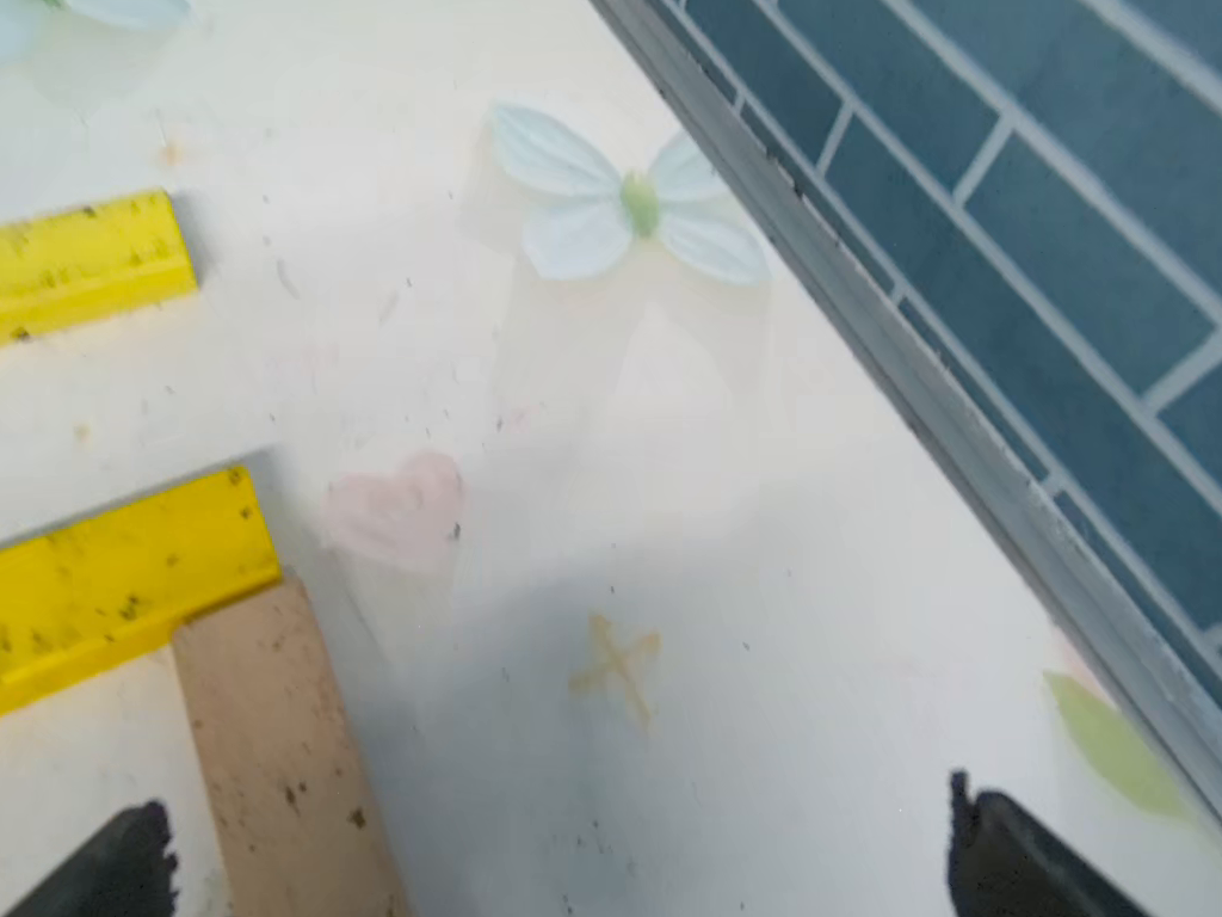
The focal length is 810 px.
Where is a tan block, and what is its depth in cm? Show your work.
Position in the image: (302, 811)
Edge pixels: (224, 858), (375, 815)
Size in pixels = sqrt((375 - 224)^2 + (858 - 815)^2) = 157 px
Physical size: about 2.9 cm
Depth = focal length * physical size / size in pixels = 810 * 2.9 / 157 = 15.0 cm
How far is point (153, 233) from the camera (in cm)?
23.6
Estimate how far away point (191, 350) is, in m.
0.234
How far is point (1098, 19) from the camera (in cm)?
24.2
